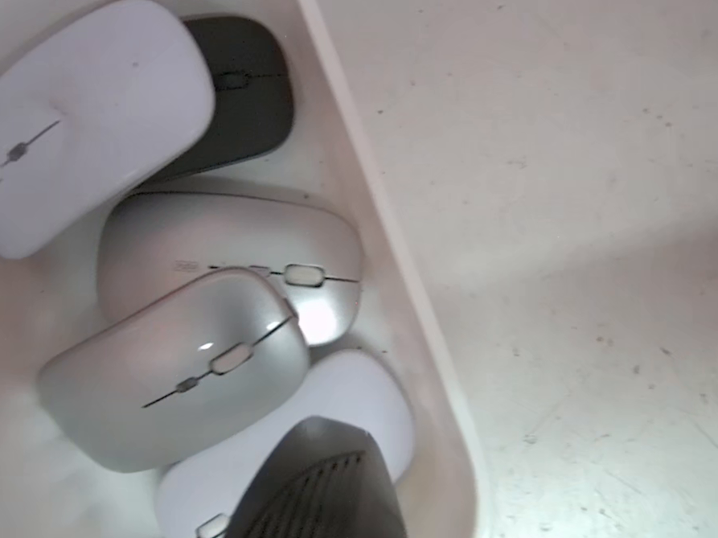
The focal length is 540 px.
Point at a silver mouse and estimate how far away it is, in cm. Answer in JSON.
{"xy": [174, 237], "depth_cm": 21.7}
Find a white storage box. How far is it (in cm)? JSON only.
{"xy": [61, 519], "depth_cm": 21.7}
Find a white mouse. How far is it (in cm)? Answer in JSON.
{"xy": [350, 392], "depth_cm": 22.7}
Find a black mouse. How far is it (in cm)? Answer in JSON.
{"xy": [254, 96], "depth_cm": 22.4}
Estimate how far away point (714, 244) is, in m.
0.241
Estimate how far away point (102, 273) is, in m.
0.225
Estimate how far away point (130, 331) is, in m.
0.211
